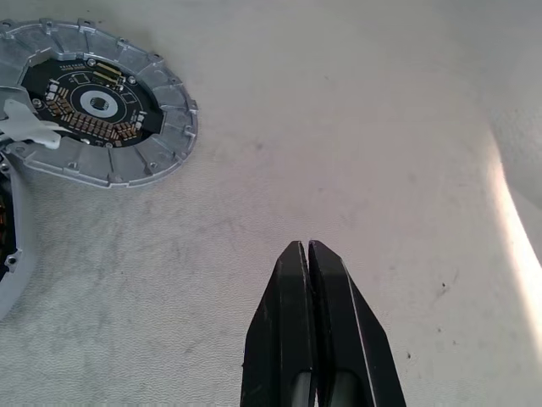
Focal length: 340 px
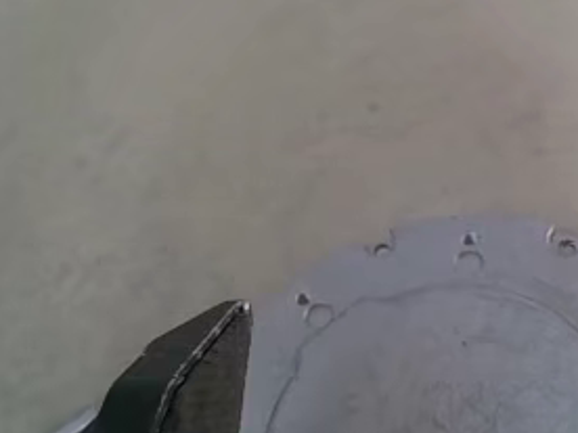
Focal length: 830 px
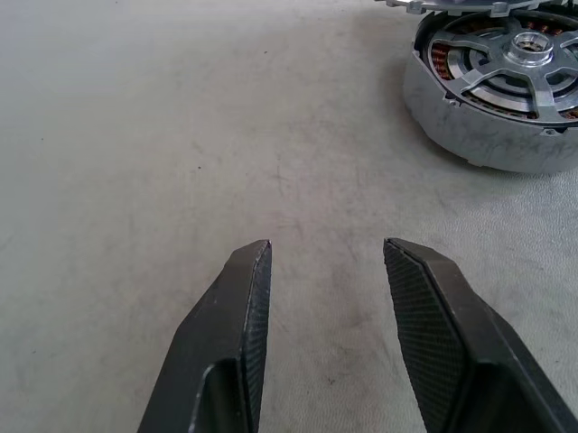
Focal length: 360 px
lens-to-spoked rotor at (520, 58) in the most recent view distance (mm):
141
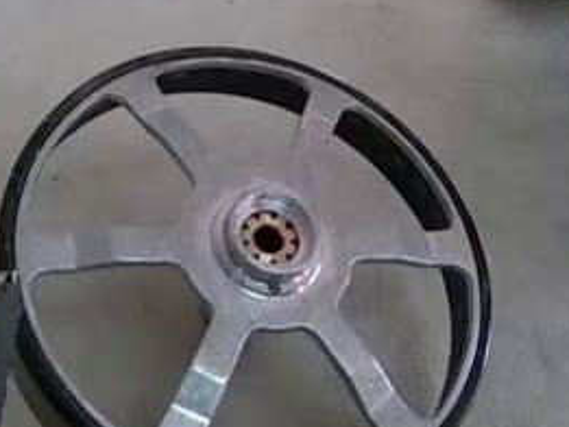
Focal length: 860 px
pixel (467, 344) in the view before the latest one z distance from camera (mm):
60
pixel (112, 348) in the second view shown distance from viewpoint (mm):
191
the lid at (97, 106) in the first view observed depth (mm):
150
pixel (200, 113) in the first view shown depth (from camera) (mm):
188
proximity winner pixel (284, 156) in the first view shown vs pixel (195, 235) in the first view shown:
pixel (195, 235) in the first view shown
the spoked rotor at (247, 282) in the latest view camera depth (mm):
120
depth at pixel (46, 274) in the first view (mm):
134
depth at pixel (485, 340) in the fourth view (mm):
131
